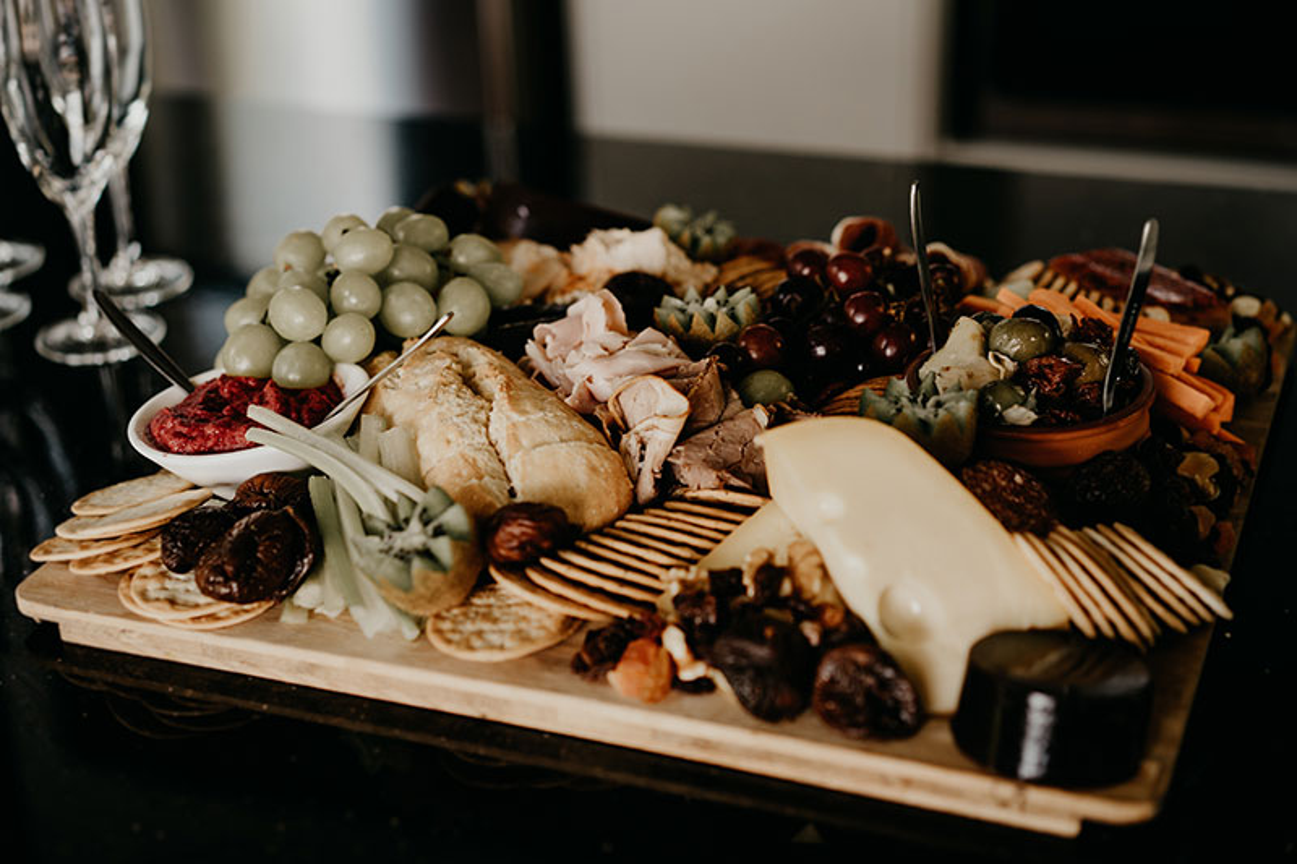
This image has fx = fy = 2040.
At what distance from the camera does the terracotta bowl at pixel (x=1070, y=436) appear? The terracotta bowl at pixel (x=1070, y=436) sits about 87.2 centimetres away.
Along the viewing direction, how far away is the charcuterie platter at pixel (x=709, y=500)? 90.8 centimetres or so.
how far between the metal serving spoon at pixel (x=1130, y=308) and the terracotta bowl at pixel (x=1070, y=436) Around 6.1 centimetres.
